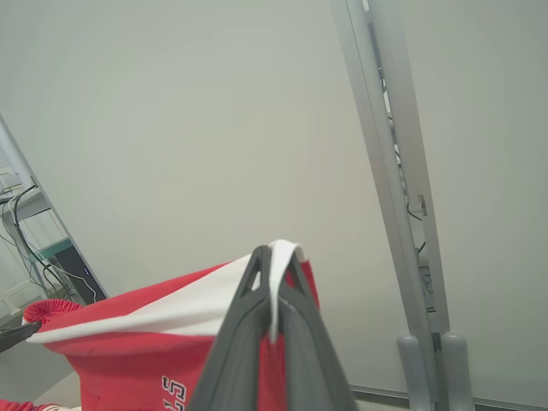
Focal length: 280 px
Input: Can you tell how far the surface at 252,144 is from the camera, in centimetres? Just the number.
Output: 47.5
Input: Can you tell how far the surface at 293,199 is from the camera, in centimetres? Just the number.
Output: 48.3
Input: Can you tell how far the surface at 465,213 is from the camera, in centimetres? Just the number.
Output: 38.7
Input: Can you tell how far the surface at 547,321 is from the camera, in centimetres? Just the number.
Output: 39.3
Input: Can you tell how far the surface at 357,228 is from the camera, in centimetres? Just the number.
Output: 45.6
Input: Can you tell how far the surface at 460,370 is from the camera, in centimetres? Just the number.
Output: 48.3
